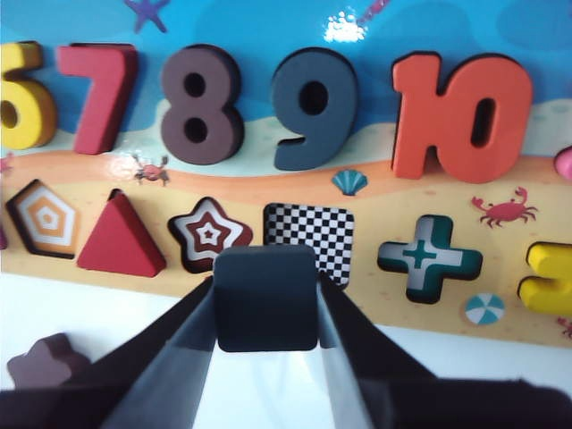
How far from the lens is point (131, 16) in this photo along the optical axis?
139 mm

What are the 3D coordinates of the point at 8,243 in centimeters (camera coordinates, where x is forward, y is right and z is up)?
(18.3, -12.7, -1.4)

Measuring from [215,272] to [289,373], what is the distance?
0.276 feet

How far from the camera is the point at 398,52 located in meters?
0.126

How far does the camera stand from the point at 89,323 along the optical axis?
0.621 ft

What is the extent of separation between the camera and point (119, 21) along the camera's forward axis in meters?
0.140

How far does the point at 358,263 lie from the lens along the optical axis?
15.1 cm

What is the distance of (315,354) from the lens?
17.0 centimetres

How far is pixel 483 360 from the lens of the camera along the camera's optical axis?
157 millimetres

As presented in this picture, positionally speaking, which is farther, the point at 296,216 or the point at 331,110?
the point at 296,216

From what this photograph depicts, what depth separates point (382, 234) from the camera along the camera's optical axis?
0.478 feet

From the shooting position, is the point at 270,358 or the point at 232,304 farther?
the point at 270,358

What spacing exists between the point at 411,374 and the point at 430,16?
10.4 centimetres

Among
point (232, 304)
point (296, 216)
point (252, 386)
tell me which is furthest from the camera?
point (252, 386)

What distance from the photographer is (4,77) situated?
14.8cm

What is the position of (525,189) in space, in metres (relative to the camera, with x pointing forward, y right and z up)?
(0.132, 0.076, 0.007)

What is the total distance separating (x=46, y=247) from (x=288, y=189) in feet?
0.376

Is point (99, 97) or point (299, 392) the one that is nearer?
point (99, 97)

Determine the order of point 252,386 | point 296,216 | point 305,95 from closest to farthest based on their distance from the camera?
point 305,95 < point 296,216 < point 252,386

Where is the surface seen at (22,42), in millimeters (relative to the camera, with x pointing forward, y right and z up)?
(149, -98, 63)

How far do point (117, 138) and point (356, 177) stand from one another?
0.091 m

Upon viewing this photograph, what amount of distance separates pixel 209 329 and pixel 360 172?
0.073 metres

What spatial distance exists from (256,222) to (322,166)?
34 mm
